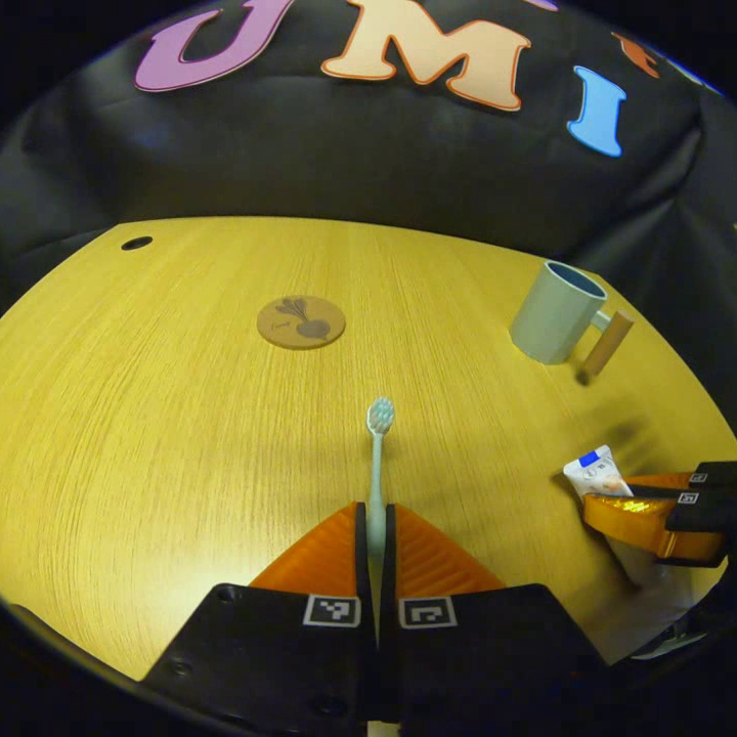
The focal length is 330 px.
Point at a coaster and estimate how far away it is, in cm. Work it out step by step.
Location: (301, 322)
Edge pixels: (256, 322), (346, 322)
Span in pixels = 346 - 256 = 90 px
Real span ~ 8.0 cm
Distance = focal length * real span / span in pixels = 330 * 8.0 / 90 = 29.3 cm
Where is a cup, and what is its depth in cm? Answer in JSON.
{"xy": [554, 326], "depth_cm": 27.2}
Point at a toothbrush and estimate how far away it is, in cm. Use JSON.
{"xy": [378, 449], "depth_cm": 17.0}
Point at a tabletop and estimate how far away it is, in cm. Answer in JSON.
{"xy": [136, 430], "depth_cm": 16.7}
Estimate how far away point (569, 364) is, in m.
0.31
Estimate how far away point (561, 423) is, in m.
0.24
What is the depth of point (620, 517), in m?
0.13
